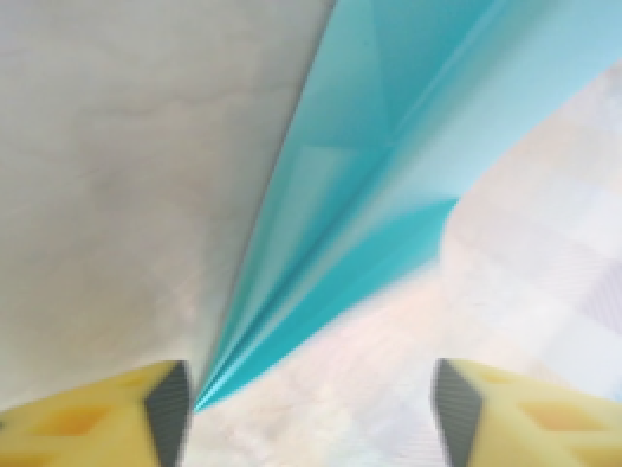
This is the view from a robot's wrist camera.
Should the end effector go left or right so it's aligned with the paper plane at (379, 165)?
right
